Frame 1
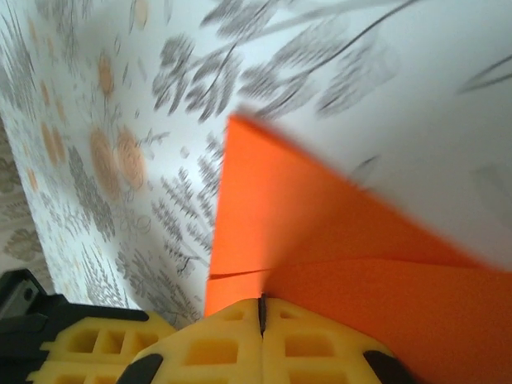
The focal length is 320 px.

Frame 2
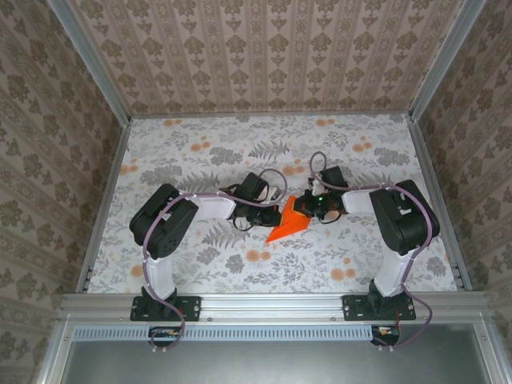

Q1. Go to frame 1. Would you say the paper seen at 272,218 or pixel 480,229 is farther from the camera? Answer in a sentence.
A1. The paper seen at 272,218 is further.

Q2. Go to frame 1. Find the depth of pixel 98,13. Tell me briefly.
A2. Somewhere near 132 millimeters.

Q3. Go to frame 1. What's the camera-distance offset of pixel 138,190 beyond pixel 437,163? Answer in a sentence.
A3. Pixel 138,190 is 99 millimeters farther back.

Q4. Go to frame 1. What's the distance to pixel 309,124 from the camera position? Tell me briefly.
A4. Roughly 67 millimeters.

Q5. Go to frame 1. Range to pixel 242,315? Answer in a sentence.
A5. Its depth is about 80 millimeters.

